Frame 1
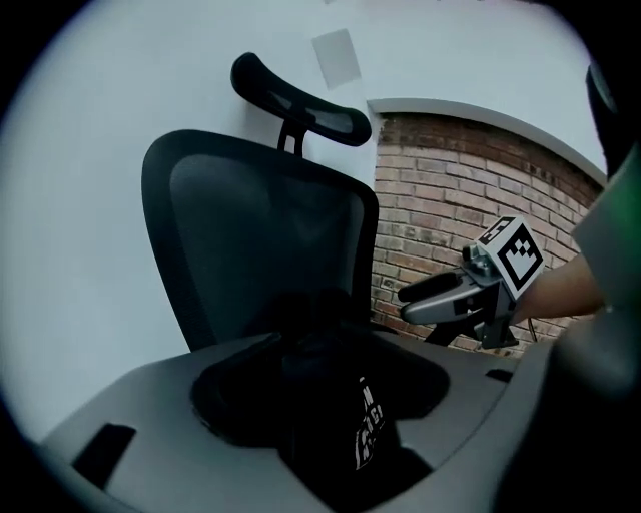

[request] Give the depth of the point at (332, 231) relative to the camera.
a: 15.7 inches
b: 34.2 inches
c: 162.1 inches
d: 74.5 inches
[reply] a: 15.7 inches
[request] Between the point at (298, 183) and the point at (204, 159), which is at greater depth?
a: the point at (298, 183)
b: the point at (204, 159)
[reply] a: the point at (298, 183)
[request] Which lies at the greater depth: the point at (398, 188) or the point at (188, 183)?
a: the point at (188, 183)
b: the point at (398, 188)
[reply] b: the point at (398, 188)
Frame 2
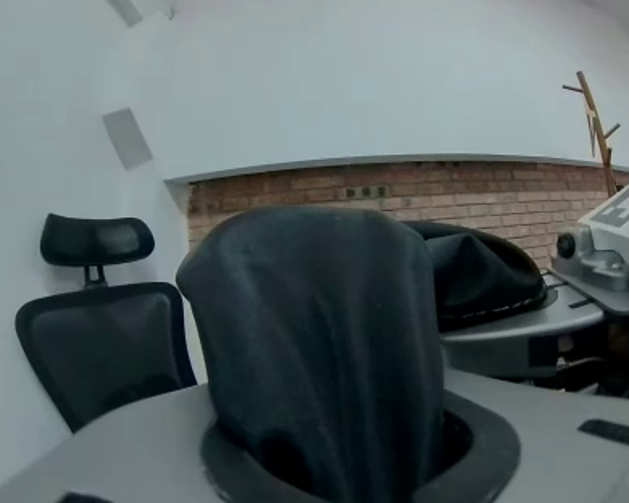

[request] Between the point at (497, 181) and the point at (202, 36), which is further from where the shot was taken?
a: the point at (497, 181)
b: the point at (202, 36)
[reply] a: the point at (497, 181)
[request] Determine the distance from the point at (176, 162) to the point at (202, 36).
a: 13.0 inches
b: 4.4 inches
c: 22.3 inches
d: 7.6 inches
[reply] c: 22.3 inches
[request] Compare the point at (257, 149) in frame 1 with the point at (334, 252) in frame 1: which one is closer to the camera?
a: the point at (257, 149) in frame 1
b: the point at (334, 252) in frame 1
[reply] a: the point at (257, 149) in frame 1
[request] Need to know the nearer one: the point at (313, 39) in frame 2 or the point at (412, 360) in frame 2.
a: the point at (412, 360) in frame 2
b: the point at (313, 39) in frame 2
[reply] a: the point at (412, 360) in frame 2
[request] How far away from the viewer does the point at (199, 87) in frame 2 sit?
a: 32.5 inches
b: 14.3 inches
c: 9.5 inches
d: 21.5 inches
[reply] a: 32.5 inches
